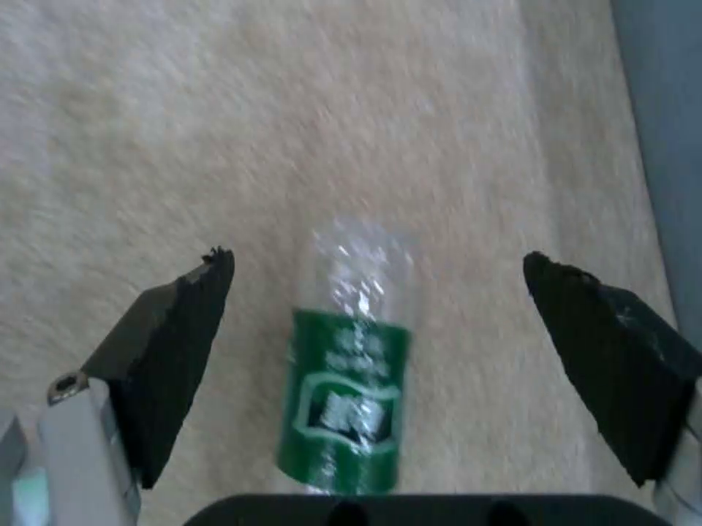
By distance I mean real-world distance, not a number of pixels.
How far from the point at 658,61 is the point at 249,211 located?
0.366 meters

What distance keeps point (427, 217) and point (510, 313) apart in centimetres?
8.5

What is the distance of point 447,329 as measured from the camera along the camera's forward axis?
0.244 meters

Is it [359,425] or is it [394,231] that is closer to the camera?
[359,425]

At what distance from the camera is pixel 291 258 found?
213 millimetres

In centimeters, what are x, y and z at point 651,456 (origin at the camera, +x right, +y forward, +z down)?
(6.4, 7.5, 3.1)

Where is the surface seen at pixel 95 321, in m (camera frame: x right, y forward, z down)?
(-0.128, 0.175, 0.021)

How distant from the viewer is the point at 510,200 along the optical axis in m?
0.282

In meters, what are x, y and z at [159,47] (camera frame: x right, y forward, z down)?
(-0.114, 0.207, -0.096)

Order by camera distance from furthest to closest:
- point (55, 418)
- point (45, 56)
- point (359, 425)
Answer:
point (45, 56), point (359, 425), point (55, 418)

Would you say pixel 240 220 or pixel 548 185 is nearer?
pixel 240 220

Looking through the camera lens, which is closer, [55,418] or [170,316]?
[55,418]

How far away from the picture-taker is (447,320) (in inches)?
9.64

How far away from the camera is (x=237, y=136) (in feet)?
0.704

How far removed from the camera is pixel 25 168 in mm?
176

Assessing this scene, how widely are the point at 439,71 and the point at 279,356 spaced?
0.204 m

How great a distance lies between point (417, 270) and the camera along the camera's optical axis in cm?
24.3

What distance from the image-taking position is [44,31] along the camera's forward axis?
0.189 meters

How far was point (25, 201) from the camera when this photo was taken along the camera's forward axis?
173 millimetres

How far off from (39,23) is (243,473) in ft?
0.692

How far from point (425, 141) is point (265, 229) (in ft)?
0.426

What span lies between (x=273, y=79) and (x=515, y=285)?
0.208 metres

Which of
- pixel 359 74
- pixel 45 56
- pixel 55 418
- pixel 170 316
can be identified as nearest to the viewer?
pixel 55 418
